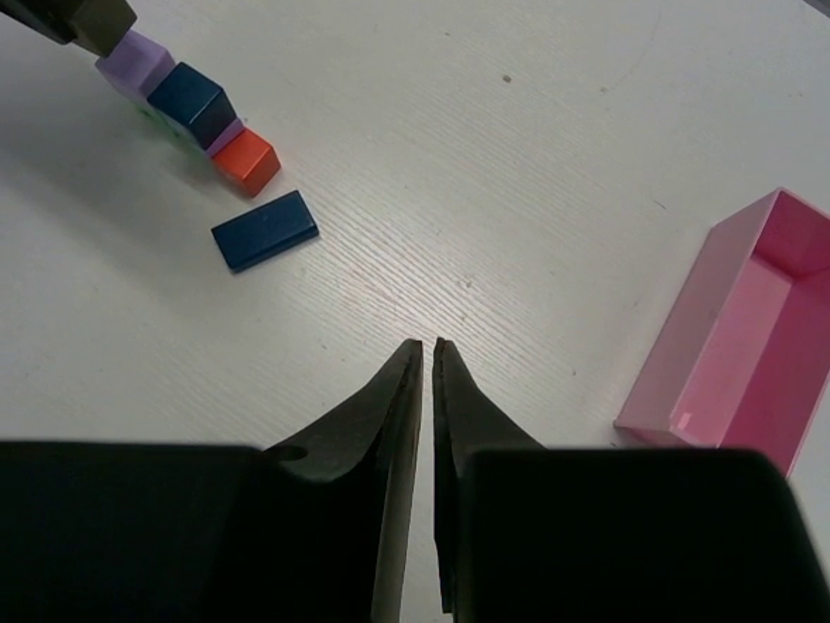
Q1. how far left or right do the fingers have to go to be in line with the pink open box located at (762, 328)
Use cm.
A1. Right 22.5 centimeters.

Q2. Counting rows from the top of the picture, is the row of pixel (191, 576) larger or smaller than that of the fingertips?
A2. Larger.

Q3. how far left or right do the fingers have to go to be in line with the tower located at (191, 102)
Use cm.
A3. Left 13.6 centimeters.

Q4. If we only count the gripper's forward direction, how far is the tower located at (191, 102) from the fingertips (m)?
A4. About 0.184 meters.

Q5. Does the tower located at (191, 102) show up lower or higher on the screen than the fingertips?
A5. Higher.

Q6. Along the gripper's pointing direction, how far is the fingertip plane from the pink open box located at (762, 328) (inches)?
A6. About 5.7 inches.

